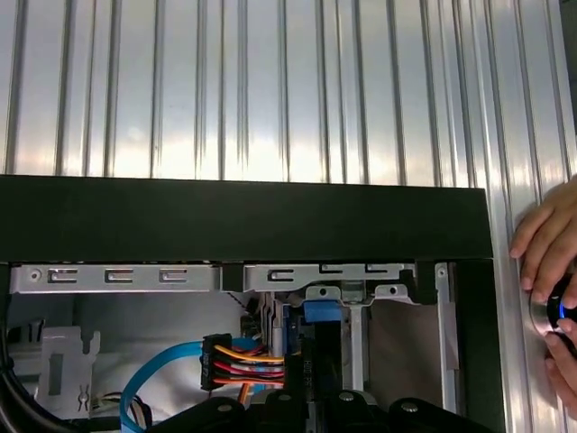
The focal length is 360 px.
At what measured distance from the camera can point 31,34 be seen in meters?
0.321

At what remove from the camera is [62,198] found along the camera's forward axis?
0.478 feet

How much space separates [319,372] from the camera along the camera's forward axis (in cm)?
13.6

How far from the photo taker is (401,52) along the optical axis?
379 mm

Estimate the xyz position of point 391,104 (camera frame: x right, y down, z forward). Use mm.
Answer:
(107, -121, 370)

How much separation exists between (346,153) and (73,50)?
27.4 cm

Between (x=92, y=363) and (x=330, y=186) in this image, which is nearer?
(x=330, y=186)

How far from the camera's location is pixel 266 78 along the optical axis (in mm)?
351

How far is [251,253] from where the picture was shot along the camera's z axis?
0.155 metres

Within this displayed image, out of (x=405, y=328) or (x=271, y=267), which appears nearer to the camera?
(x=271, y=267)

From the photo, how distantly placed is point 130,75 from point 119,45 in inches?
1.23

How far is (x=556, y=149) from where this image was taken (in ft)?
1.288

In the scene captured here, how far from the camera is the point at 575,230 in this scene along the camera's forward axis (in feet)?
1.083

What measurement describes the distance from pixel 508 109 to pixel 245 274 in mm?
378

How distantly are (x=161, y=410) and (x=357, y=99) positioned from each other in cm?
34.3

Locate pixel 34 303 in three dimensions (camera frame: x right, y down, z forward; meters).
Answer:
(-0.163, 0.053, 0.226)

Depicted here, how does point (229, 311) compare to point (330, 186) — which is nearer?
point (330, 186)
